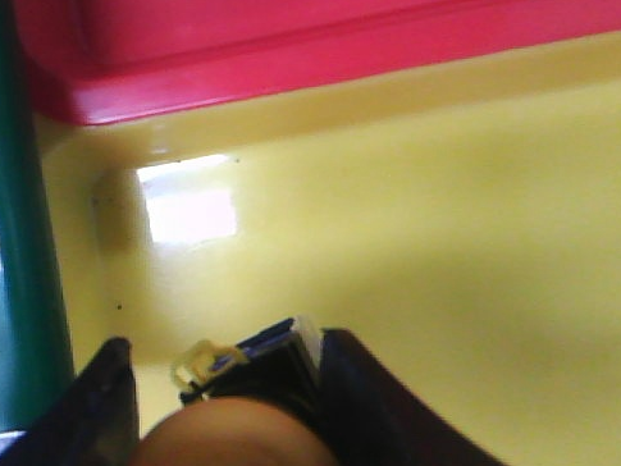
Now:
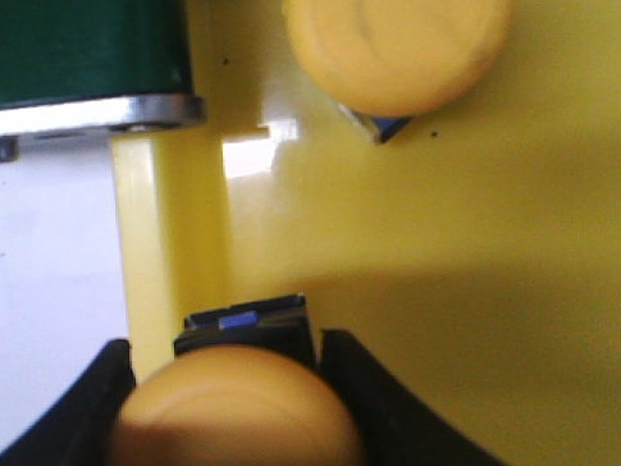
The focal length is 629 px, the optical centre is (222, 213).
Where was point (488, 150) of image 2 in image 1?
hidden
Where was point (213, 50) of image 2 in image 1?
[110, 296]
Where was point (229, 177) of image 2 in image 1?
hidden
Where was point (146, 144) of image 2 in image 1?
hidden
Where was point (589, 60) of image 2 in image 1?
[412, 299]
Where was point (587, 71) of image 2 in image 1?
[410, 307]
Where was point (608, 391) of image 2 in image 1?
out of view
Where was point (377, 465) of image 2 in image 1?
on the gripper
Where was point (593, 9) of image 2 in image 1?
[411, 258]
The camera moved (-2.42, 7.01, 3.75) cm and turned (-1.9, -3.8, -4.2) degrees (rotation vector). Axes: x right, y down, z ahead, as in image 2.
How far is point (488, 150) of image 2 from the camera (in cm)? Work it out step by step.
Match in image 1: hidden, so can't triangulate
Depth ≈ 18.3 cm
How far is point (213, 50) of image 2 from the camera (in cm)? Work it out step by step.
Match in image 1: (110, 296)
Lens distortion: small
With the camera's turn undone = (110, 296) rotated by (1.9, 3.8, 4.2) degrees = (148, 267)
Shift in y = 267 - 50 = 217 px
Pixels from centre = 267 - 213 = 54 px
Depth = (focal length · move down - pixels from centre · move ahead) / shift = (629 · 7.01 - 54 · 3.75) / 217 = (4409.29 - 202.5) / 217 = 4206.79 / 217 = 19.4 cm
